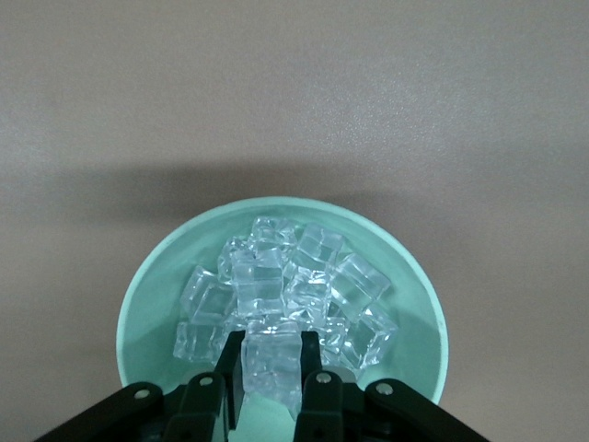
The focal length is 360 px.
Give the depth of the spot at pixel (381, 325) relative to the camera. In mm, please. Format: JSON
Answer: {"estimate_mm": 164}
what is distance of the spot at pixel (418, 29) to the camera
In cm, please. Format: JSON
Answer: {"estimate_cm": 16.6}
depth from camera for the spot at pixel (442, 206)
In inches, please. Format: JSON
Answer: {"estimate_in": 7.1}
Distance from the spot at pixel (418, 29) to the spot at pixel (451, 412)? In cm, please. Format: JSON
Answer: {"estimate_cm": 20.4}
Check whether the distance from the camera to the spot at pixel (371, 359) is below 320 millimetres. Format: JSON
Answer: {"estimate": true}
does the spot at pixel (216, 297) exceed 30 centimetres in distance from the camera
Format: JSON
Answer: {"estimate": false}
